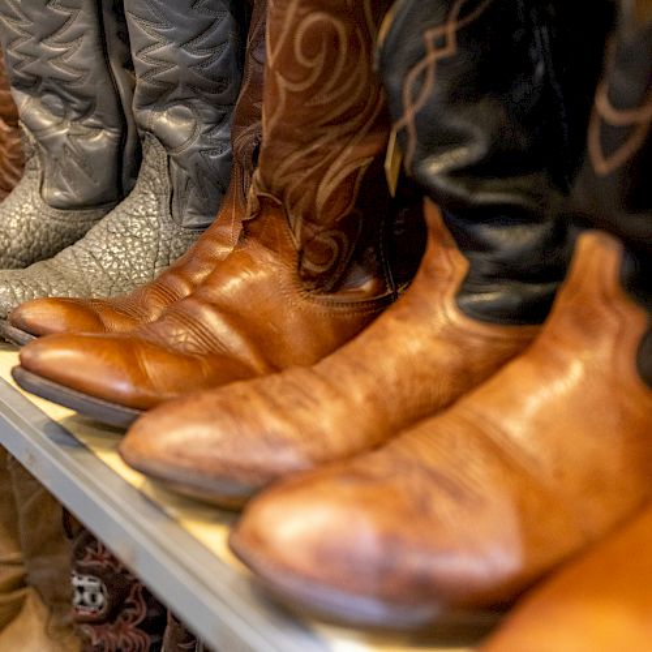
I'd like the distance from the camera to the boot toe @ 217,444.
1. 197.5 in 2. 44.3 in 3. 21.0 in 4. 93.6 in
3.

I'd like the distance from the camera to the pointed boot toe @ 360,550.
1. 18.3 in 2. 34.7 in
1.

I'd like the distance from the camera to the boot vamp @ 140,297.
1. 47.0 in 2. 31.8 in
2.

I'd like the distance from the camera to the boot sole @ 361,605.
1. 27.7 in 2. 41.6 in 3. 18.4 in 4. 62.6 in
3.

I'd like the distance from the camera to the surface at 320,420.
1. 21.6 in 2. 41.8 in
1.

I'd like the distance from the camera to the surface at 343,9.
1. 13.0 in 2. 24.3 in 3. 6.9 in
2.

